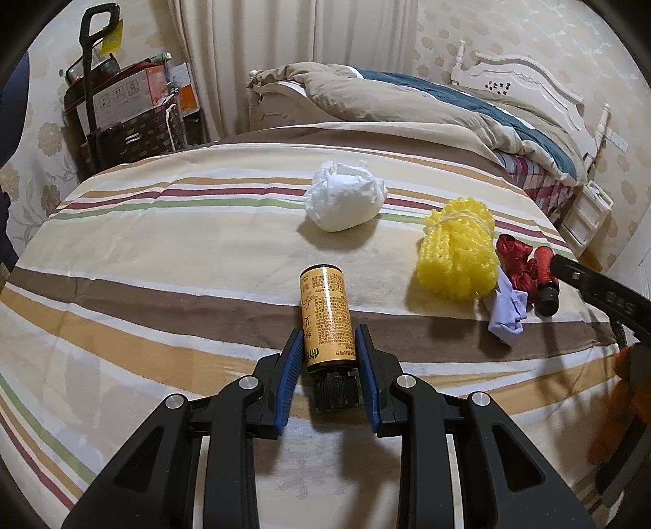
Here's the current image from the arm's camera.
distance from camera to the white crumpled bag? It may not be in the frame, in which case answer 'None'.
15.7 centimeters

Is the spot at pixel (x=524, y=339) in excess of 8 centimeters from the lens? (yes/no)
yes

